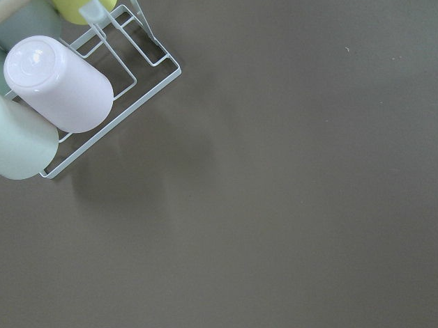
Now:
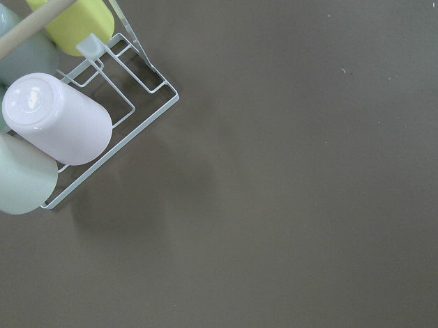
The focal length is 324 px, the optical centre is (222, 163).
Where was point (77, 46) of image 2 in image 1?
[80, 10]
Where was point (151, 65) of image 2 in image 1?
[154, 38]
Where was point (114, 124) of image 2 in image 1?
[115, 96]
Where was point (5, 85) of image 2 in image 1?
[7, 50]
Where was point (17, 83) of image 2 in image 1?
[19, 45]
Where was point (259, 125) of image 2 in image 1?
[260, 102]
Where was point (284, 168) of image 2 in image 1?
[284, 145]
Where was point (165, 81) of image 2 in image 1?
[167, 55]
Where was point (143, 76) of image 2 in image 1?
[146, 49]
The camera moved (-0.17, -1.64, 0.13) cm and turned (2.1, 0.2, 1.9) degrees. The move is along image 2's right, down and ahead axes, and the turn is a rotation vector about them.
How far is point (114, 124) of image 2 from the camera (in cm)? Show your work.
Match in image 1: (115, 96)
Lens distortion: small
With the camera's turn undone = (115, 96) rotated by (-2.1, -0.2, -1.9) degrees = (113, 112)
Shift in y = 112 - 124 = -12 px
Pixels from centre = 112 - 163 = -51 px
Depth = (focal length * move down - pixels from centre * move ahead) / shift = (324 * (-1.64) - (-51) * 0.13) / (-12) = (-531.36 - (-6.63)) / (-12) = -524.73 / (-12) = 43.7 cm
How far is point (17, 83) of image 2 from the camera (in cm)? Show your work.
Match in image 1: (19, 45)
Lens distortion: small
With the camera's turn undone = (19, 45) rotated by (-2.1, -0.2, -1.9) degrees = (16, 65)
Shift in y = 65 - 83 = -18 px
Pixels from centre = 65 - 163 = -98 px
Depth = (focal length * move down - pixels from centre * move ahead) / shift = (324 * (-1.64) - (-98) * 0.13) / (-18) = (-531.36 - (-12.74)) / (-18) = -518.62 / (-18) = 28.8 cm
